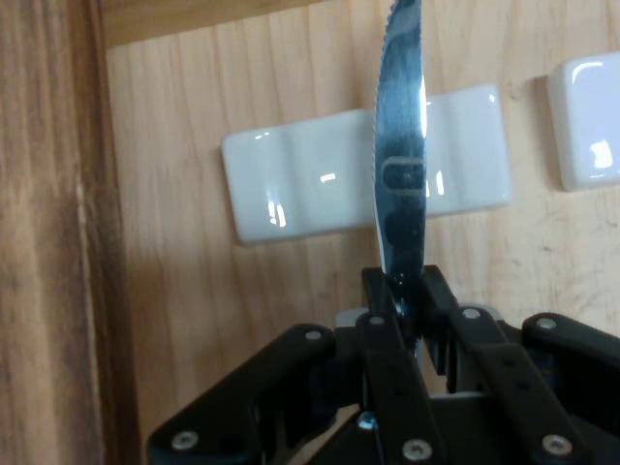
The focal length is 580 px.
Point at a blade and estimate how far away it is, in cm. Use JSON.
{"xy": [401, 154], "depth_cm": 17.3}
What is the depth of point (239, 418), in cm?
11.0
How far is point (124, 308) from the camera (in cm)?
14.5
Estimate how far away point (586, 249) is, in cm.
21.3
